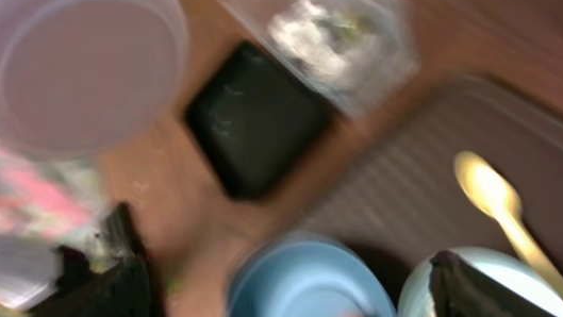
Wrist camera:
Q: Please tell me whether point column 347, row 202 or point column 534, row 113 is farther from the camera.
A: point column 347, row 202
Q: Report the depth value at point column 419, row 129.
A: roughly 393 mm
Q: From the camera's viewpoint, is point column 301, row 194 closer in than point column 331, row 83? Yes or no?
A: no
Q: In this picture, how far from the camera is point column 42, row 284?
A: roughly 424 mm
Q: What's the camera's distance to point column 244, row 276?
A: roughly 401 mm
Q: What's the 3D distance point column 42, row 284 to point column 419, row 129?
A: roughly 493 mm
